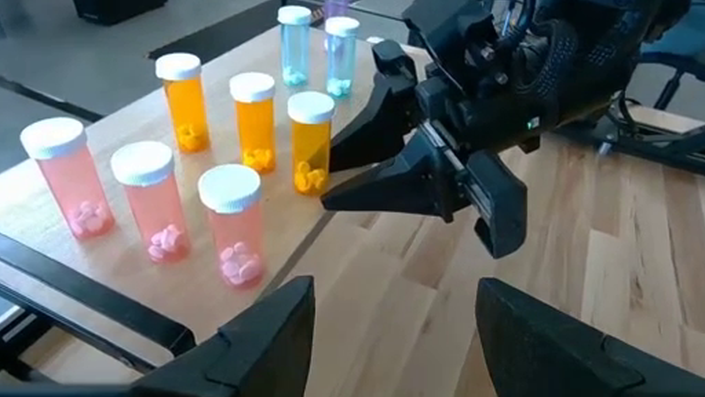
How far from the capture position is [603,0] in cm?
22.8

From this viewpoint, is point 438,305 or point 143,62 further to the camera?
point 143,62

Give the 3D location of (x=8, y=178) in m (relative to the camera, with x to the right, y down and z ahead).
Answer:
(-0.213, -0.012, 0.280)

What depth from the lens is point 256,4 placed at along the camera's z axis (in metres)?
3.557

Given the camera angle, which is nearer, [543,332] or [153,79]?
[543,332]

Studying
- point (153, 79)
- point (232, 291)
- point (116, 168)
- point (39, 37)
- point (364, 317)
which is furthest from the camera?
point (39, 37)

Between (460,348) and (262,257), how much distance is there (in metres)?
0.226

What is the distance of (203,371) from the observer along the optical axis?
0.061m

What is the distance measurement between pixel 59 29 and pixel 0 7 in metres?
0.566

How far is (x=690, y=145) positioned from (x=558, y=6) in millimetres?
514

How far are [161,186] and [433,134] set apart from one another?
0.515 feet

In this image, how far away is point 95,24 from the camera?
3.094 metres

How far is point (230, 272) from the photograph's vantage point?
0.229 m

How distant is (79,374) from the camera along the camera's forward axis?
13.36 inches

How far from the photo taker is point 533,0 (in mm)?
245

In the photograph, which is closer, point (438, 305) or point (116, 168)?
point (116, 168)

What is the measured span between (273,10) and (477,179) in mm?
3582

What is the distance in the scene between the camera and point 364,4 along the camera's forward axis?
3.607 metres

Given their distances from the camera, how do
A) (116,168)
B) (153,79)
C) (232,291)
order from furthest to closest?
(153,79), (232,291), (116,168)

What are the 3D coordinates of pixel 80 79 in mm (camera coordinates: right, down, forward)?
(-1495, -653, 2508)

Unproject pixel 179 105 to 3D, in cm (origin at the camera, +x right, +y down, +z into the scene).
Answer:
(-11.3, -6.1, 29.8)

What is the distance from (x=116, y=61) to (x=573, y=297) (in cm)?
292.8

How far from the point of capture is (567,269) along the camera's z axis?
1.503 feet
